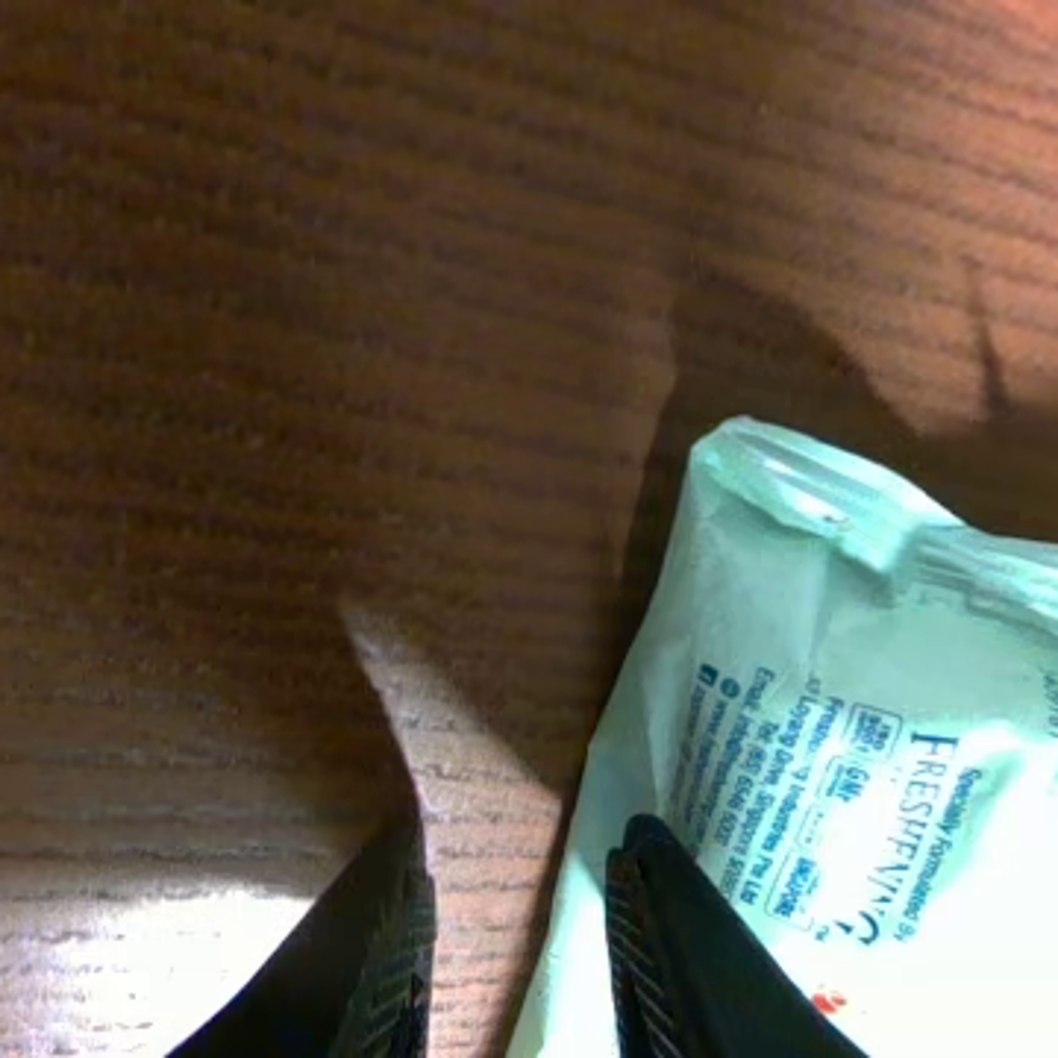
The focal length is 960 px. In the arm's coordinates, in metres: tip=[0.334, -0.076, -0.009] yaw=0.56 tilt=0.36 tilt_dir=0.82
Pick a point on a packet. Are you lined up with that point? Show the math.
Packet: pixel (1041, 783)
Spot straight below the gripper: (487, 843)
Offset right in the picture ≈ 0.039 m
Offset up in the picture ≈ 0.018 m
Picture right, in the arm's axes = (cos(yaw), sin(yaw)) = (cos(0.56), sin(0.56)) = (0.847, 0.531)
Picture up, in the arm's axes = (-sin(yaw), cos(yaw)) = (-0.531, 0.847)
Move = offset right * picture right + offset up * picture up = 0.039 * (0.847, 0.531) + 0.018 * (-0.531, 0.847) = (0.023, 0.036) m
Target = tip + move = (0.334, -0.076) + (0.023, 0.036) = (0.357, -0.040) m
Distance to move = sqrt(0.023^2 + 0.036^2) = 0.043 m
Lined up (within 0.02 m)? 0.043 >= 0.02, so no
